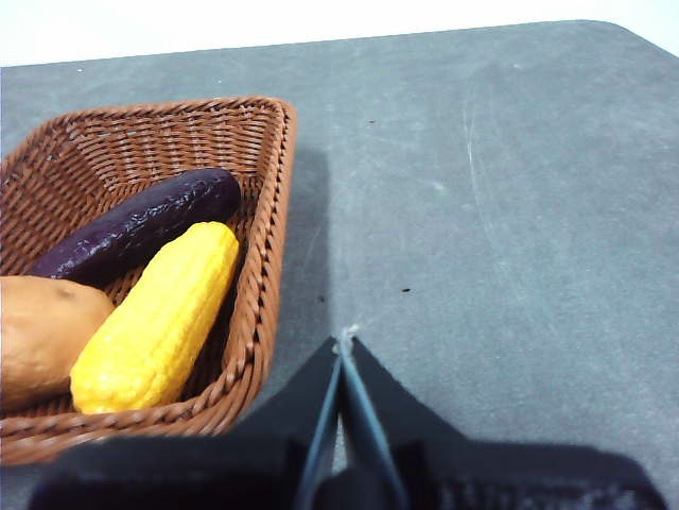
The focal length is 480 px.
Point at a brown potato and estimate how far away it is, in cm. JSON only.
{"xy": [37, 335], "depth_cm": 20.2}
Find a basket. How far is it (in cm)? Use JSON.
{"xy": [266, 213], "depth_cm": 25.9}
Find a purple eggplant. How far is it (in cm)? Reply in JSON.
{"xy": [139, 225], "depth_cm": 28.8}
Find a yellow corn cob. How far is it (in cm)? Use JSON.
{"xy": [160, 320], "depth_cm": 21.5}
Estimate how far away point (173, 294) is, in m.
0.228
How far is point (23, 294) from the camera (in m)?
0.210
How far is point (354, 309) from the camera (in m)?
0.287
